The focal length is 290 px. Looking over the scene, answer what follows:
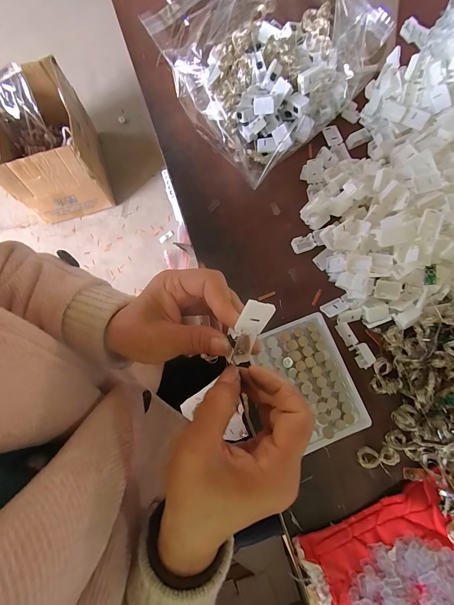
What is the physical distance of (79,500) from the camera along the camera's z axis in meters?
0.170

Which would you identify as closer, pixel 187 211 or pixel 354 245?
pixel 354 245

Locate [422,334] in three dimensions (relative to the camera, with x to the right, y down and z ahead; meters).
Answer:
(0.210, 0.034, 0.307)

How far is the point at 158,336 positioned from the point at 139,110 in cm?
136.6

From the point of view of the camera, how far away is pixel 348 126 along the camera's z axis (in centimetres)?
40.4

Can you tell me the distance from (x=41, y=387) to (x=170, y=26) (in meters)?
0.357

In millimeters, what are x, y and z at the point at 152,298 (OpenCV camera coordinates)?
(-58, -3, 223)

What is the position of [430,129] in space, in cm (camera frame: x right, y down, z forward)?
(23.8, -20.3, 33.5)

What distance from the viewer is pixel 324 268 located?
13.82 inches

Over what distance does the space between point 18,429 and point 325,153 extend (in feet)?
1.393

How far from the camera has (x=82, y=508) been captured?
0.169 meters

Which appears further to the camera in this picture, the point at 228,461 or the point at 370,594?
the point at 370,594

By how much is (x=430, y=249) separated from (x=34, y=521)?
14.71 inches

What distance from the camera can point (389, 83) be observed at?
0.356 m

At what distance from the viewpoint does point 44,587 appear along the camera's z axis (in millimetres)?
141

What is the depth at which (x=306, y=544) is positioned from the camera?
286mm

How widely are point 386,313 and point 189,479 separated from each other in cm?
26.8

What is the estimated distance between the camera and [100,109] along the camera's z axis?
1219 mm

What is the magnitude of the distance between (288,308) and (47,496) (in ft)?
0.894

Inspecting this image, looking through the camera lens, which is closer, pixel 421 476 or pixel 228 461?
pixel 228 461

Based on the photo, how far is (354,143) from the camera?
384 millimetres

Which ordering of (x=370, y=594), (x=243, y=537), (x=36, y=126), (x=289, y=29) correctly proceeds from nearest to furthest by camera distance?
(x=370, y=594)
(x=289, y=29)
(x=243, y=537)
(x=36, y=126)

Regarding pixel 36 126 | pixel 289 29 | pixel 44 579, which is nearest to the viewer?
pixel 44 579
